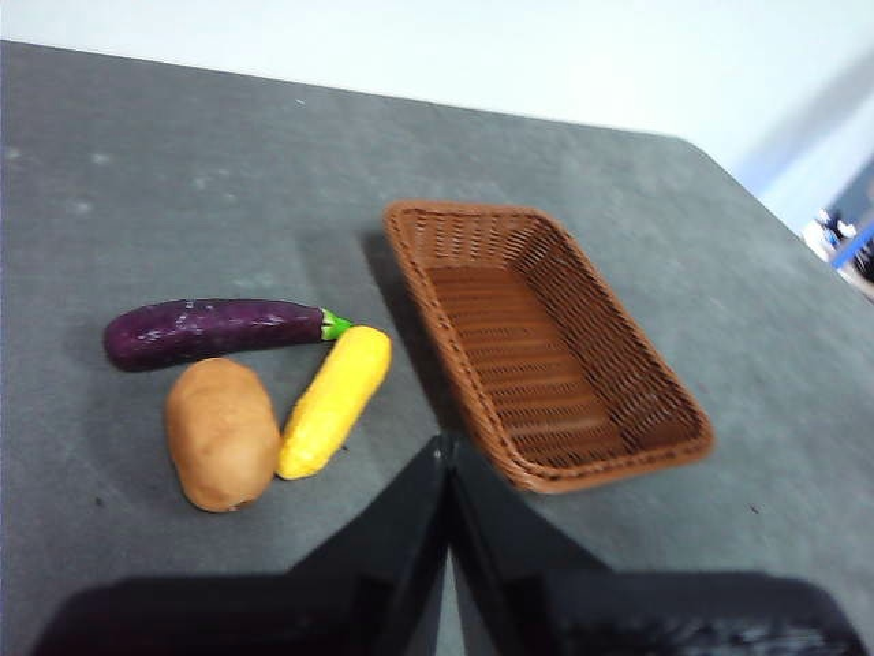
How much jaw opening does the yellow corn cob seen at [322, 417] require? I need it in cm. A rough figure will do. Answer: 4 centimeters
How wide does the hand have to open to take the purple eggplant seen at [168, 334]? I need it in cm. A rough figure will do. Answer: 4 centimeters
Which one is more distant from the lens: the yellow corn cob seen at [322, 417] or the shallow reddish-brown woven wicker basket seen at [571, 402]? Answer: the shallow reddish-brown woven wicker basket
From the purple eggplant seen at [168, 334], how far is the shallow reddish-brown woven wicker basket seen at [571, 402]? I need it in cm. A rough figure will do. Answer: 31 centimeters
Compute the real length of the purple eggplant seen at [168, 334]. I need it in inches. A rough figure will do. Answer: 6 inches
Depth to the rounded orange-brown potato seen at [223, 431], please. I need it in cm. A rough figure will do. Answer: 33 centimeters
